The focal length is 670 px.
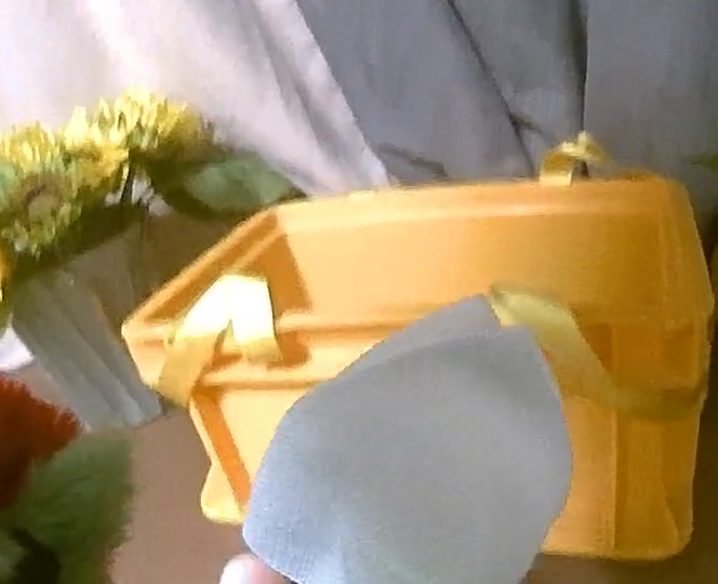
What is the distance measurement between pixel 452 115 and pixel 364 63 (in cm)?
11.0

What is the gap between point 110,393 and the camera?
0.515m

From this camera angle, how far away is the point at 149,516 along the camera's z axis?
1.387 feet

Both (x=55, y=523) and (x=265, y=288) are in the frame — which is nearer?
(x=55, y=523)

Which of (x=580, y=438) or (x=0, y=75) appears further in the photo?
(x=0, y=75)

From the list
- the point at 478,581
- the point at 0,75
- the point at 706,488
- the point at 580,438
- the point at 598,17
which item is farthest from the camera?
the point at 0,75

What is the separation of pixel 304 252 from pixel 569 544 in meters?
0.277

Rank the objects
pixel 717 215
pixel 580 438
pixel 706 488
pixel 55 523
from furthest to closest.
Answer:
pixel 717 215 > pixel 706 488 > pixel 580 438 > pixel 55 523

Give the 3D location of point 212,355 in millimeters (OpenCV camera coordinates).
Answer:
(-71, 29, 319)

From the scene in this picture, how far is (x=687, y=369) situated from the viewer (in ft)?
0.788

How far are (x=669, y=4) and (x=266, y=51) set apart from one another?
1.039 ft

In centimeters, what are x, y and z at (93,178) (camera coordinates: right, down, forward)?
(-17.6, -8.3, 42.1)

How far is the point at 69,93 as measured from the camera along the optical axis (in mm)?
565

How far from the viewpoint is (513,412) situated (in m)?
0.090

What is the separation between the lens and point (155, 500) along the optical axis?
0.438 meters

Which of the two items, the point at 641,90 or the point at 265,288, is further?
the point at 641,90

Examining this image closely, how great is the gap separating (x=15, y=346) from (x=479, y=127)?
1.968 feet

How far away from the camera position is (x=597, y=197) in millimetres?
396

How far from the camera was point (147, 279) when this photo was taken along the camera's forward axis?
1.665ft

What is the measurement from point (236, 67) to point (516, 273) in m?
0.280

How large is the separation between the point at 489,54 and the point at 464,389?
1.409ft

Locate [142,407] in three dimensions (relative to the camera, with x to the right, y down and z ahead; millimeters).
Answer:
(-182, 90, 533)

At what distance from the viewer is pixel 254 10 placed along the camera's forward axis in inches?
21.14
